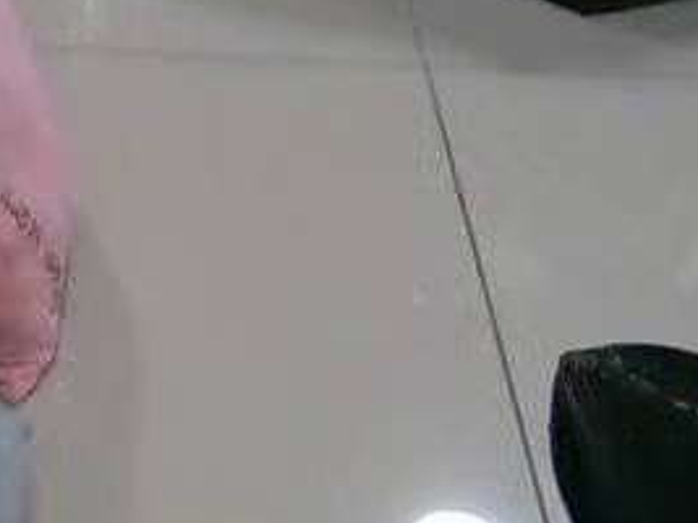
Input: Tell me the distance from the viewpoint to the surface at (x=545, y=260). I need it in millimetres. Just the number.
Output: 873
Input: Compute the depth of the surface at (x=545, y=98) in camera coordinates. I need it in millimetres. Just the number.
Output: 1005
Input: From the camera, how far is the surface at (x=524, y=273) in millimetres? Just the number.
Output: 861
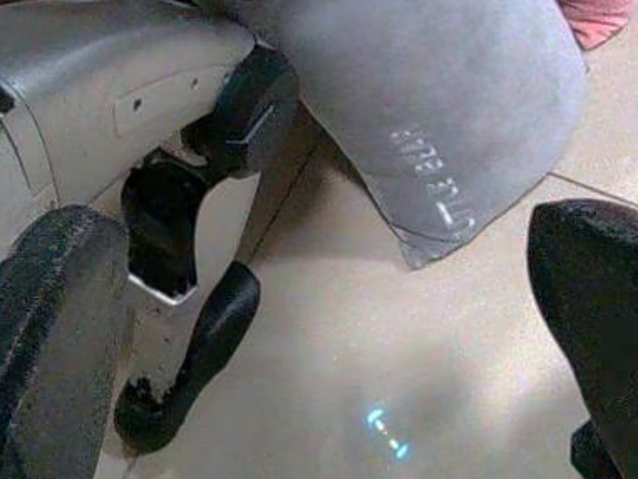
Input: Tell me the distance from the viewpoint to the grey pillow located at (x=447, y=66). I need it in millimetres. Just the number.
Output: 488
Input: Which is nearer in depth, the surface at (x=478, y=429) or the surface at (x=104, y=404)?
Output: surface at (x=104, y=404)
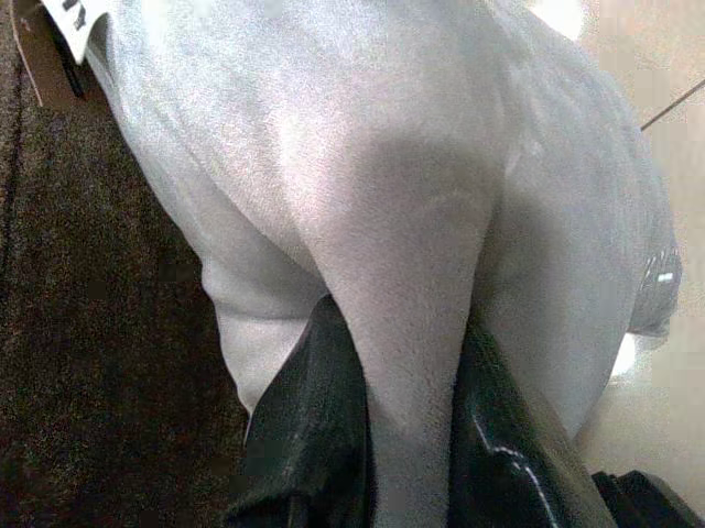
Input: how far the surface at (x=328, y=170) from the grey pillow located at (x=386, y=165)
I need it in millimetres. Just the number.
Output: 9
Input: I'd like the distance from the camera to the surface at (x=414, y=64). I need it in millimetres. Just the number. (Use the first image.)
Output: 1011
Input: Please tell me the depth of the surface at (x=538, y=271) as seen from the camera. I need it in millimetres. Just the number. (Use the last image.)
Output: 108
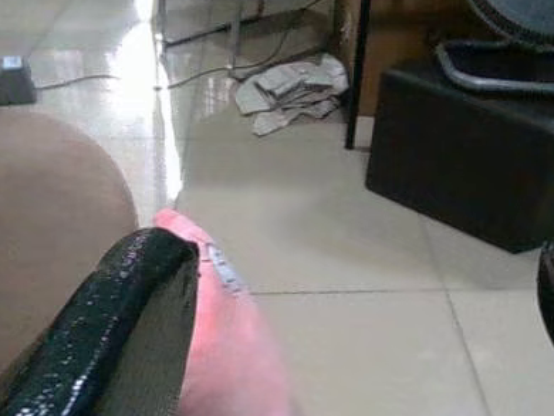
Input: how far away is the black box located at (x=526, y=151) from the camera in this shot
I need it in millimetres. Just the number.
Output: 986
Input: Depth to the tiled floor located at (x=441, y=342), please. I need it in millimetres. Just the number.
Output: 954
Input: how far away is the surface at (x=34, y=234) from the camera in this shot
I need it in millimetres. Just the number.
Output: 608
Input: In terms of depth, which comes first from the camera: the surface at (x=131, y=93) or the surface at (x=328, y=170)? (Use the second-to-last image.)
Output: surface at (x=328, y=170)
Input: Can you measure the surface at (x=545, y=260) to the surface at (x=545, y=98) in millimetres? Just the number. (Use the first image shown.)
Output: 198
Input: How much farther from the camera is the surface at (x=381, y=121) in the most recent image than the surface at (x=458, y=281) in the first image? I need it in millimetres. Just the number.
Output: 317
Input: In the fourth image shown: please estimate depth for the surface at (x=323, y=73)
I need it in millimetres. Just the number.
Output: 1497
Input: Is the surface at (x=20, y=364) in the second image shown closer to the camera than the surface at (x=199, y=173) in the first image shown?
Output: yes
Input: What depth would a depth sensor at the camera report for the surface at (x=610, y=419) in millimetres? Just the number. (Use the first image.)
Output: 97
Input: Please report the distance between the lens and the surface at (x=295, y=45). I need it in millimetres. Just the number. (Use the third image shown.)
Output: 73
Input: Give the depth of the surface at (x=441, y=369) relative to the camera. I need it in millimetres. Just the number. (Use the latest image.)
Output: 914
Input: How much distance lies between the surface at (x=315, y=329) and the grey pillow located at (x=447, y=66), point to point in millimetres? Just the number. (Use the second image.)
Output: 287
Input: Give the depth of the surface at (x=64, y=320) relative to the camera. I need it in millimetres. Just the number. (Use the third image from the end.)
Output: 73
